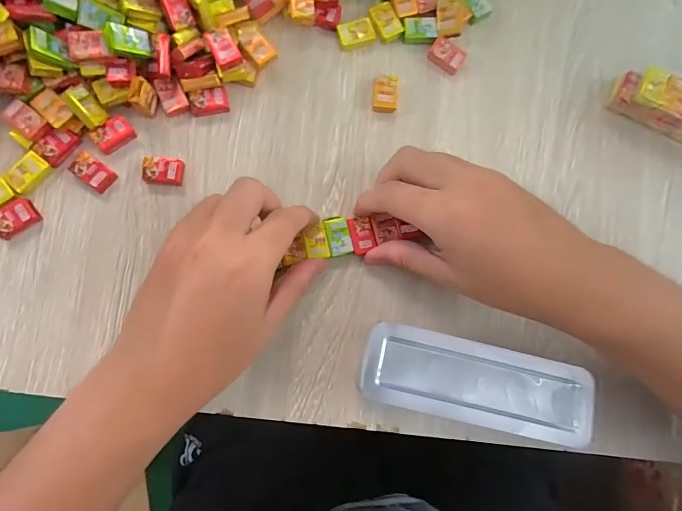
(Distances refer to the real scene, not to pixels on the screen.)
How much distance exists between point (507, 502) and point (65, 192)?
543 millimetres

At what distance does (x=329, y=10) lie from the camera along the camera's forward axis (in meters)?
0.30

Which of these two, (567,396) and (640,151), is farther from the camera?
(640,151)

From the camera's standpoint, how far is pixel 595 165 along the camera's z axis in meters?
0.32

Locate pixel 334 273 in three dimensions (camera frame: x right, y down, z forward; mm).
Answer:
(-5, 13, 285)

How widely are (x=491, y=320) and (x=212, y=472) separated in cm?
34.3

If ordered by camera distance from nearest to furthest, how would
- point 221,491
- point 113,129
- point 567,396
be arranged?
point 567,396
point 113,129
point 221,491

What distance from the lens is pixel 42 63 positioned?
0.26 meters

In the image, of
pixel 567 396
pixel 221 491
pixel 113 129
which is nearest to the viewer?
pixel 567 396

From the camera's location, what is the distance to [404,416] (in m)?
0.28

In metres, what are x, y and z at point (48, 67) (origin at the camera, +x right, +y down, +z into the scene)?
(-0.190, -0.123, 0.262)

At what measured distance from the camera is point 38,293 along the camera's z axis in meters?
0.27

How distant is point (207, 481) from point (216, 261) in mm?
334

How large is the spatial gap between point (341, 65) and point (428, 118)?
7.7cm

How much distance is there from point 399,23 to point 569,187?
0.18 m

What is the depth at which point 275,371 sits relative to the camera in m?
0.27

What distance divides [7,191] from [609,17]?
1.557 ft

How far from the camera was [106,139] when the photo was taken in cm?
27.7

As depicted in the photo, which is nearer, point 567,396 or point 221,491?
point 567,396

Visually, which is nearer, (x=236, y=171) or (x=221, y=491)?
(x=236, y=171)

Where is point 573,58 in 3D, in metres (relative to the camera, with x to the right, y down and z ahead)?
(0.189, -0.161, 0.327)

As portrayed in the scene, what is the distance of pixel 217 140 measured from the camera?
0.29 metres

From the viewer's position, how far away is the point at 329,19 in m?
0.30
